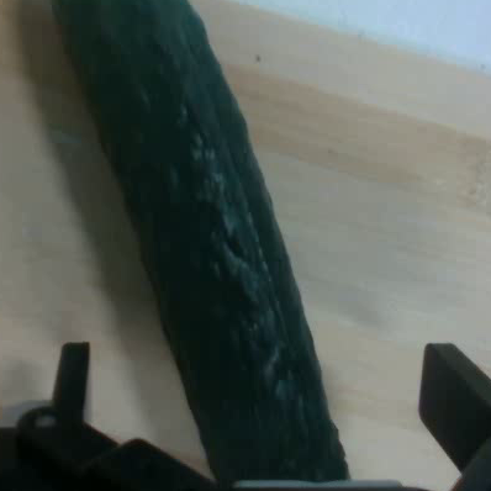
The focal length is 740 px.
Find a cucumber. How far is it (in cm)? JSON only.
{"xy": [172, 126], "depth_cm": 19.3}
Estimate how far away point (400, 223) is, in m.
0.23
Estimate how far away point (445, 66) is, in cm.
24.2
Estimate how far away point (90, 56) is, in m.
0.20
